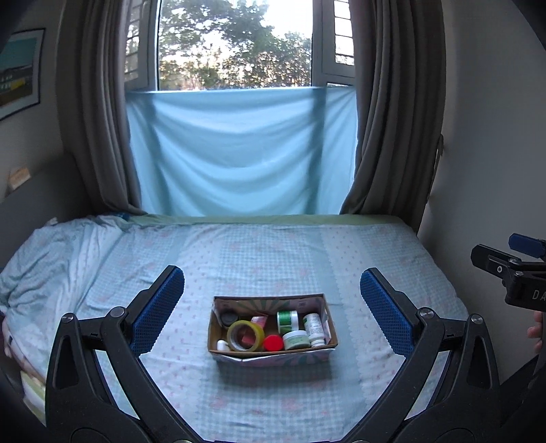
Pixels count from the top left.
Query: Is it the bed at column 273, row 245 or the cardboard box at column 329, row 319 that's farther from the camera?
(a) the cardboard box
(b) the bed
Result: (b) the bed
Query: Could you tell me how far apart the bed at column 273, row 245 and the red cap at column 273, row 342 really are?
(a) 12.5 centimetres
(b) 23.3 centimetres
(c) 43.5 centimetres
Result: (c) 43.5 centimetres
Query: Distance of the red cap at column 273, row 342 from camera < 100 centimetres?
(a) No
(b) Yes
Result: (b) Yes
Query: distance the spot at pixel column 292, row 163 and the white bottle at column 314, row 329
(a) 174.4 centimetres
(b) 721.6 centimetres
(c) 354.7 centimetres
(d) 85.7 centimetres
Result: (d) 85.7 centimetres
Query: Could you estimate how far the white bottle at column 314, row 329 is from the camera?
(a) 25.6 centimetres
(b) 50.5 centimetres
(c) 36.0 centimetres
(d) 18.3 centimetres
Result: (b) 50.5 centimetres
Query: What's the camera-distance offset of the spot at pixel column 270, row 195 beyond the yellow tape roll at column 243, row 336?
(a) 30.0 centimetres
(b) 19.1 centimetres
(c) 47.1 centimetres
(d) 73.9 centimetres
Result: (d) 73.9 centimetres
